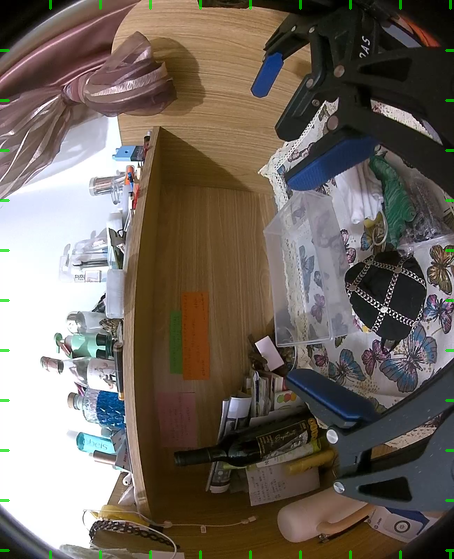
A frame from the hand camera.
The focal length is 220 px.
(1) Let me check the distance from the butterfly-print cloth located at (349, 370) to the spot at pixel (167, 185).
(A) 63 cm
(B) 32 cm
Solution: A
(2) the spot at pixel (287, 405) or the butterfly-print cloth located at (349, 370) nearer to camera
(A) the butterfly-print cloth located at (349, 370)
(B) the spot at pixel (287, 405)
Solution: A
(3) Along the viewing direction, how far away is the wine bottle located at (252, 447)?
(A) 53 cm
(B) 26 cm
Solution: B
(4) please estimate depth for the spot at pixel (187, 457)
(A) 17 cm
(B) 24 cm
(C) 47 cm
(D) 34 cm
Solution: B
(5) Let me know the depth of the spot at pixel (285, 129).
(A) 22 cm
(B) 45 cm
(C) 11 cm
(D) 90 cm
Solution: C
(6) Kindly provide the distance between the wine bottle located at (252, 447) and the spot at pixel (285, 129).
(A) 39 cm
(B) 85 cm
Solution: A
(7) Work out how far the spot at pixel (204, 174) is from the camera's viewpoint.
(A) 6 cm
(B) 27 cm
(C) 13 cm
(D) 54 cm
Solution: D
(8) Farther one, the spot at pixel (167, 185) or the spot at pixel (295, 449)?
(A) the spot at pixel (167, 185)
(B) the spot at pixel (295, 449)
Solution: A
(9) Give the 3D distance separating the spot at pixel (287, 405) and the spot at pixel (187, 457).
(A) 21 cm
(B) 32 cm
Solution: A
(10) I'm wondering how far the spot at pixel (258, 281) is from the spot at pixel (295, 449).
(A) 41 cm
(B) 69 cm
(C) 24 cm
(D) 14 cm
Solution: A
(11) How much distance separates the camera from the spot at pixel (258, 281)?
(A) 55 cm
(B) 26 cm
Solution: A
